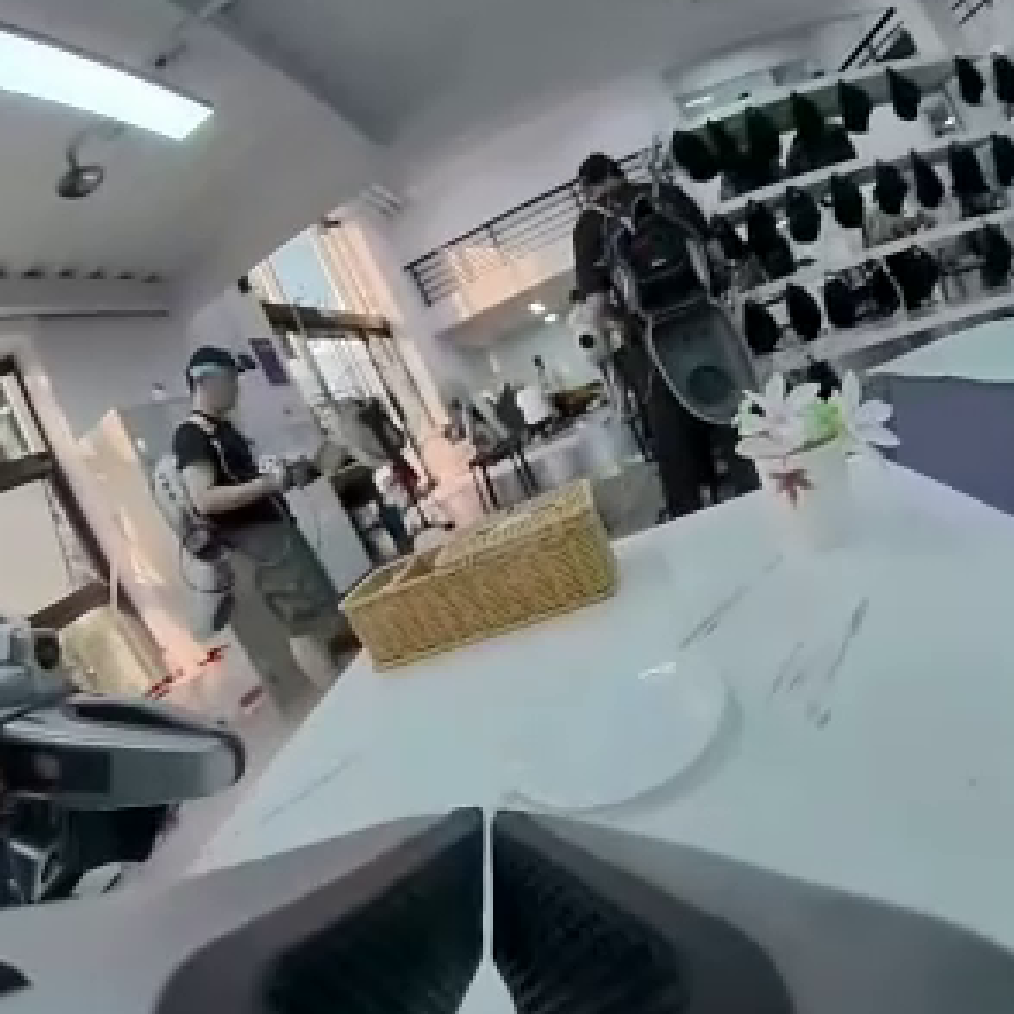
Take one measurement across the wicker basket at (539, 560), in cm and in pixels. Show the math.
Real span ≈ 30.4 cm
Edge pixels: (348, 621), (603, 536)
Span in the image = √((603 - 348)² + (621 - 536)²) = 269 px
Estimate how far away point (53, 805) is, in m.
0.176
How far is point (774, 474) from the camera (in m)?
0.409
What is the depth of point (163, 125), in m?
1.425
